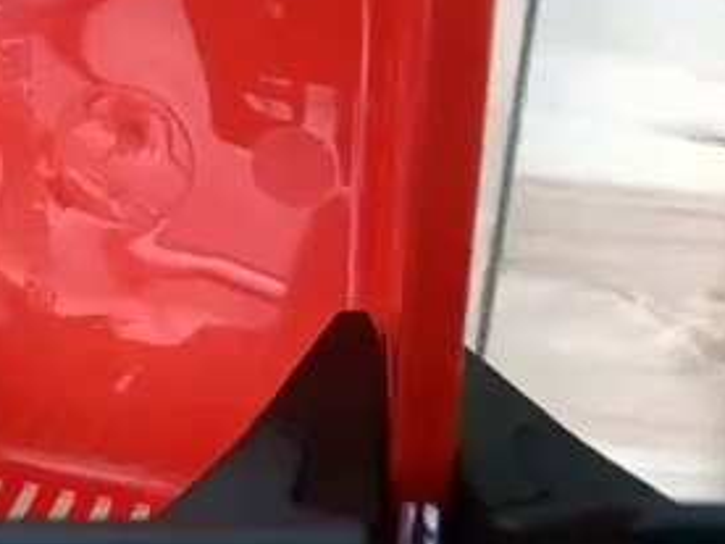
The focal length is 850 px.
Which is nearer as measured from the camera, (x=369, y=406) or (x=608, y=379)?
(x=369, y=406)

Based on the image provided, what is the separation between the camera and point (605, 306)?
0.25 meters

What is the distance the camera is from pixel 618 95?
0.797ft

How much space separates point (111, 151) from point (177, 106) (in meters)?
0.02

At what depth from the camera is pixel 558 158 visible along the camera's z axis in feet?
0.79

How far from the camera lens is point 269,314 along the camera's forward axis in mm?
176

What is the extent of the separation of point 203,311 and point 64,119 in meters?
0.05

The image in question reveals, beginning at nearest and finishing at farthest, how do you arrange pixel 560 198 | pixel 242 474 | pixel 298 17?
pixel 242 474
pixel 298 17
pixel 560 198

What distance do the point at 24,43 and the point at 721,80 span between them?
190mm

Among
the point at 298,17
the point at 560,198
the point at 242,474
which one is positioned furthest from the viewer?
the point at 560,198

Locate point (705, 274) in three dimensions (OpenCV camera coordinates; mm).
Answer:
(96, 0, 251)

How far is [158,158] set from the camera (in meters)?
0.17

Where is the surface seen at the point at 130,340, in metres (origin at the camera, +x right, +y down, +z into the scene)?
(-0.050, 0.015, 0.181)

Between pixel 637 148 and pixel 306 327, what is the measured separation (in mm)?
121

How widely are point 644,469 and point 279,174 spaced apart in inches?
5.78

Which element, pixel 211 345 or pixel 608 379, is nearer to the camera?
pixel 211 345

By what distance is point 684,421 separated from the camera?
252 mm

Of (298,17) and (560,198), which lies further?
(560,198)

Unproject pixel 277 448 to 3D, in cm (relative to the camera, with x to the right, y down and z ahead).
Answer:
(-0.7, 1.4, 7.0)

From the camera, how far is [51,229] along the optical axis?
6.83 inches

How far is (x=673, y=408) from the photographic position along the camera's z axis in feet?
0.82

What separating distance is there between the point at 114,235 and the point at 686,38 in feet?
0.56

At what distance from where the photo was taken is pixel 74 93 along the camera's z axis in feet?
0.53
